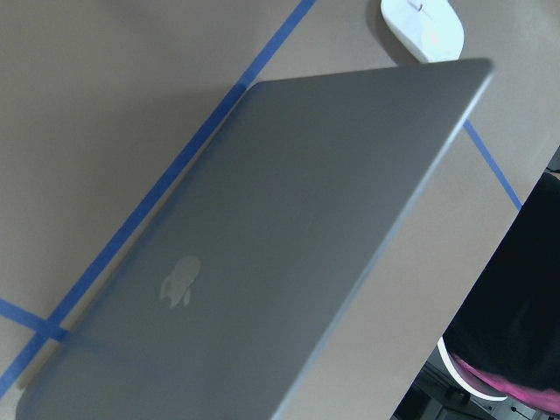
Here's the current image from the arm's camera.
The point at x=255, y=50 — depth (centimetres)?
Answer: 33.3 cm
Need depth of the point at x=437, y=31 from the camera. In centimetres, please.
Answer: 38.9 cm
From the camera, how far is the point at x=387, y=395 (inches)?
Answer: 19.1 in
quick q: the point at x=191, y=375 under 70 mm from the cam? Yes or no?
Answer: No
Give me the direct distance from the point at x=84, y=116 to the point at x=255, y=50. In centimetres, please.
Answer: 14.3 cm
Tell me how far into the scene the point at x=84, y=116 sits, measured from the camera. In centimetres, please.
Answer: 28.2 cm
